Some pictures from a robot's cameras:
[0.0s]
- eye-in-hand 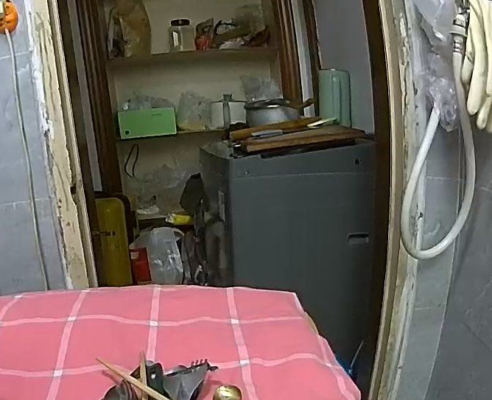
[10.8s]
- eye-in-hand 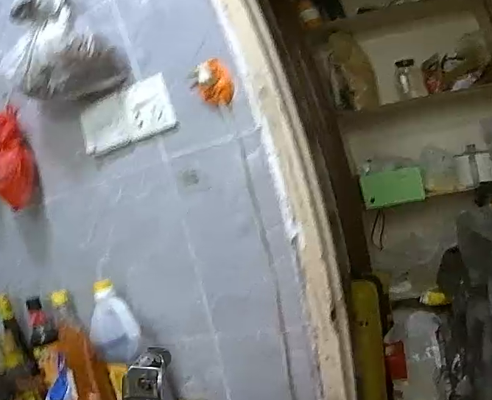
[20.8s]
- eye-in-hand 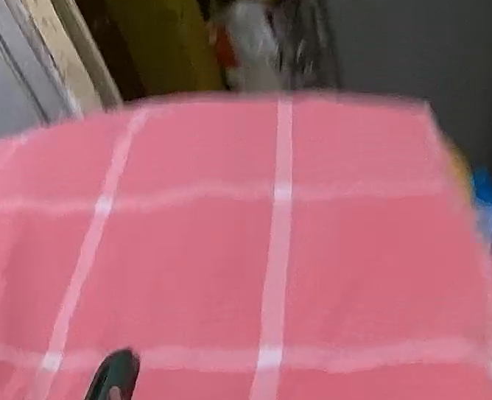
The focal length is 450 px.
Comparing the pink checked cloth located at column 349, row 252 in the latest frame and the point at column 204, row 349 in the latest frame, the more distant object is the pink checked cloth located at column 349, row 252 in the latest frame.
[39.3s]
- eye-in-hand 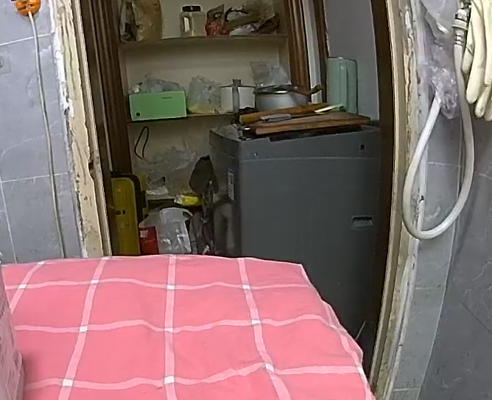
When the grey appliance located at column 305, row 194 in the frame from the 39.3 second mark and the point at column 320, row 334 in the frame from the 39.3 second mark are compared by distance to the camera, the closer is the point at column 320, row 334 in the frame from the 39.3 second mark.
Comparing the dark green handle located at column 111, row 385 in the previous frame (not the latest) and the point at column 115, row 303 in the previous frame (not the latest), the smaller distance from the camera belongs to the dark green handle located at column 111, row 385 in the previous frame (not the latest).
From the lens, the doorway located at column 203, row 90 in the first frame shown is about 2.15 meters away.
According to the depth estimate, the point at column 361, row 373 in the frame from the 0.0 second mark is 1.24 meters from the camera.
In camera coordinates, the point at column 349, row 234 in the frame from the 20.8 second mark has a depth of 0.22 meters.
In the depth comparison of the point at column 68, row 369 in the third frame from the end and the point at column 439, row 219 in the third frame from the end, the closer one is the point at column 68, row 369 in the third frame from the end.
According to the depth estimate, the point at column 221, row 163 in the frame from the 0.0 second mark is 1.30 meters from the camera.
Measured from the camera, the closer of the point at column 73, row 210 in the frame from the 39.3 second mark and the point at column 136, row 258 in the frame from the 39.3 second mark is the point at column 136, row 258 in the frame from the 39.3 second mark.
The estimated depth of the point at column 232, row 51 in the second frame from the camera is 0.65 meters.
